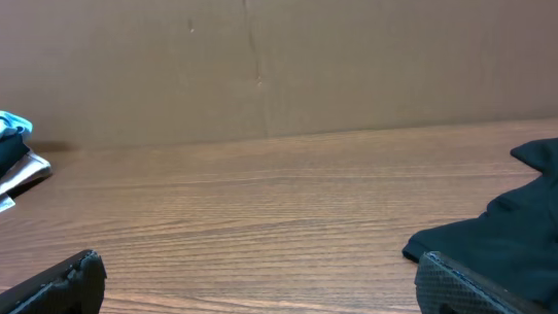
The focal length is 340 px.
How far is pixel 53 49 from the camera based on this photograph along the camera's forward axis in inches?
23.92

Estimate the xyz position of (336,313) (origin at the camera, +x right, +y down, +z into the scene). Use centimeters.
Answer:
(4.9, 13.6, 29.6)

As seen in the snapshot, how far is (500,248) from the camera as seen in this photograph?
323mm

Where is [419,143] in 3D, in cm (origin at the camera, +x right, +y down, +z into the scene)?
(22.6, -2.2, 55.1)

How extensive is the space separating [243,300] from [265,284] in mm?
26

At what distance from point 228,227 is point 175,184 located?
162 millimetres

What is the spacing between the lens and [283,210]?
437 millimetres

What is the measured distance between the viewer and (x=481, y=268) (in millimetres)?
305

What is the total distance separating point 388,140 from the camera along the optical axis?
57.7cm

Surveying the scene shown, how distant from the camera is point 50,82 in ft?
2.121

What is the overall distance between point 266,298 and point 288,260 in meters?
0.051

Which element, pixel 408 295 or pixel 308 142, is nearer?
pixel 408 295

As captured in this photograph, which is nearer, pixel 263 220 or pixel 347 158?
pixel 263 220

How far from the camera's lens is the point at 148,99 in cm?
64.1

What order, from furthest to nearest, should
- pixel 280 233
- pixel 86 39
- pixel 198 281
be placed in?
pixel 86 39, pixel 280 233, pixel 198 281

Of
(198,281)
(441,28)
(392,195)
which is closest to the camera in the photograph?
(198,281)

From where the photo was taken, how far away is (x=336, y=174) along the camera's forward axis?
19.67 inches

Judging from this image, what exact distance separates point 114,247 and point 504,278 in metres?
0.415

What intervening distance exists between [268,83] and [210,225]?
0.288 meters

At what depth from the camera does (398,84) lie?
0.577 m

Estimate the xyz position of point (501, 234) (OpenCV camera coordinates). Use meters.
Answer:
(0.218, 0.076, 0.341)

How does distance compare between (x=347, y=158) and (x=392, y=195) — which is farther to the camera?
(x=347, y=158)

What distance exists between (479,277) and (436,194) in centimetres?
38.3
